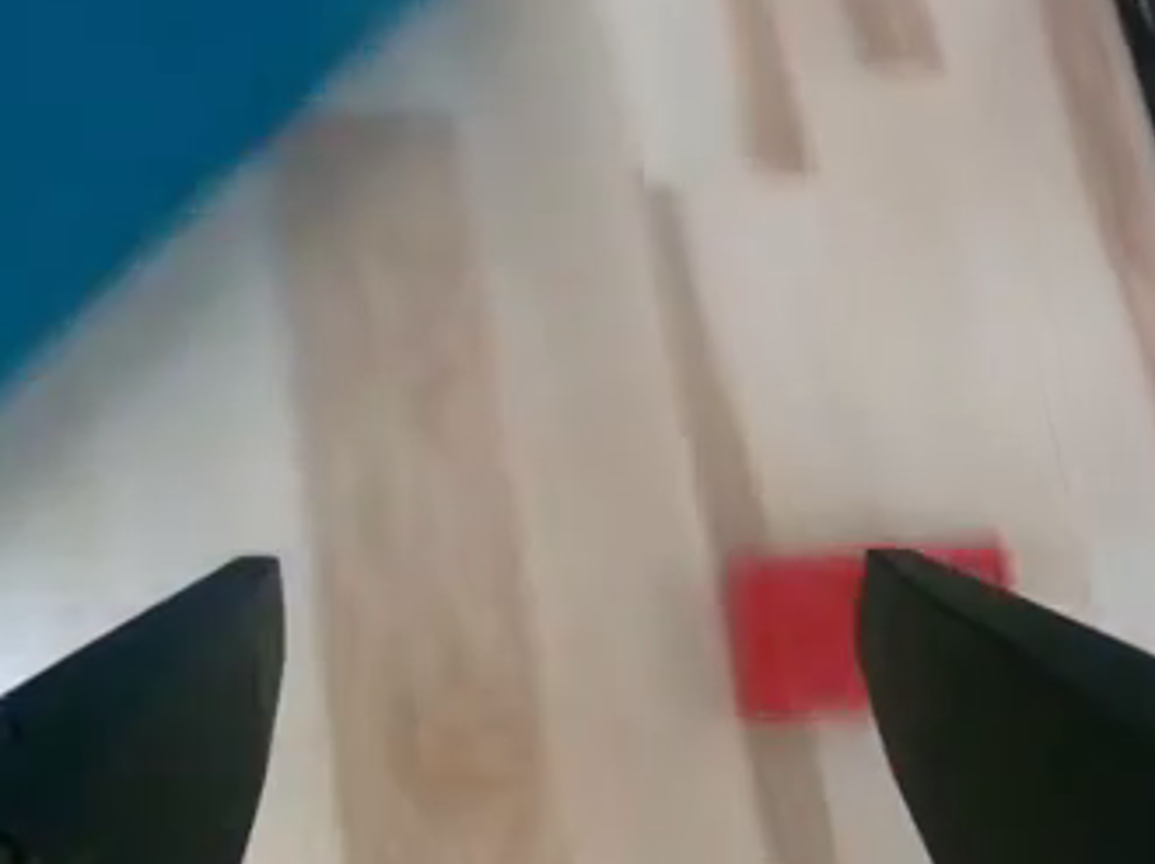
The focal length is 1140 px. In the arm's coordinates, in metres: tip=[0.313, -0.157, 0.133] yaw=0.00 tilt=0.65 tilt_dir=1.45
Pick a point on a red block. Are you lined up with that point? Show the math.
Red block: at (792, 592)
Where the gripper would land if lowered straight down: (472, 684)
Error right in the picture ≈ 0.075 m
Error up in the picture ≈ 0.021 m
Picture right, in the arm's axes = (cos(yaw), sin(yaw)) = (cos(0.00), sin(0.00)) = (1.000, 0.000)
Picture up, in the arm's axes = (-sin(yaw), cos(yaw)) = (0.000, 1.000)
Move = error right × picture right + error up × picture up = 0.075 × (1.000, 0.000) + 0.021 × (0.000, 1.000) = (0.075, 0.021) m
Goal = tip + move = (0.313, -0.157) + (0.075, 0.021) = (0.388, -0.136) m
Distance to move = √(0.075² + 0.021²) = 0.078 m
Lined up (within 0.02 m)? 0.078 ≥ 0.02, so no
